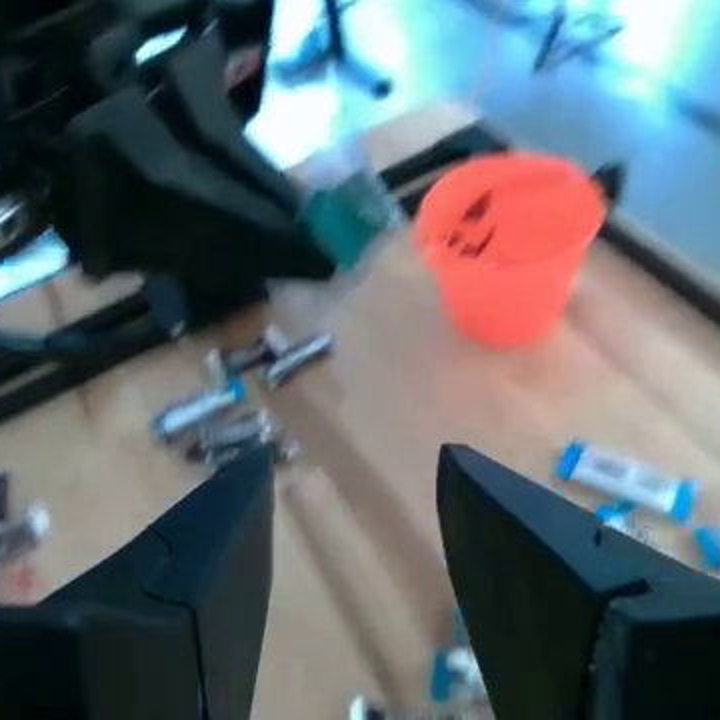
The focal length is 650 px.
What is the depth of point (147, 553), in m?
0.068
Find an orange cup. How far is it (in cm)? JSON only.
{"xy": [507, 223], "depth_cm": 62.8}
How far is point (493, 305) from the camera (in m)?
0.552
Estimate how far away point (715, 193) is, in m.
1.845
